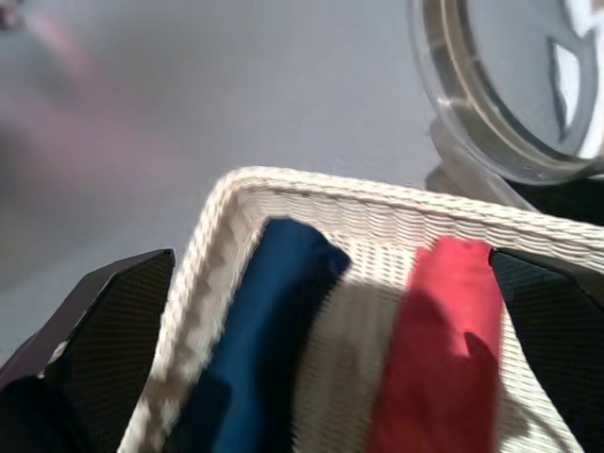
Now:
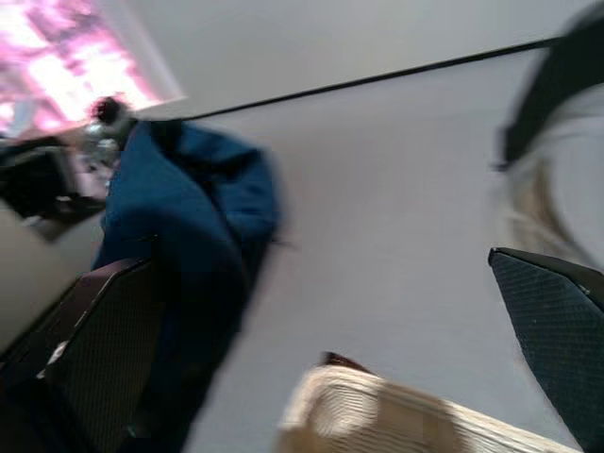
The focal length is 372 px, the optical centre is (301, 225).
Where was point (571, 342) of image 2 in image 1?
on the gripper
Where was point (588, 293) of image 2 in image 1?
on the gripper
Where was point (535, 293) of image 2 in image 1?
on the gripper
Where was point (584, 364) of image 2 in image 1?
on the gripper
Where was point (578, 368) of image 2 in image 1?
on the gripper
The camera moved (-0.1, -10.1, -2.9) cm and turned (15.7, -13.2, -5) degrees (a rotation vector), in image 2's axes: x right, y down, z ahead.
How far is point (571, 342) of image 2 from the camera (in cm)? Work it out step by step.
In image 1: it moves with the camera, so can't triangulate
Depth by eye ≈ 7.3 cm
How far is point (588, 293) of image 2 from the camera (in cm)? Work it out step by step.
In image 1: it moves with the camera, so can't triangulate
Depth by eye ≈ 7.0 cm
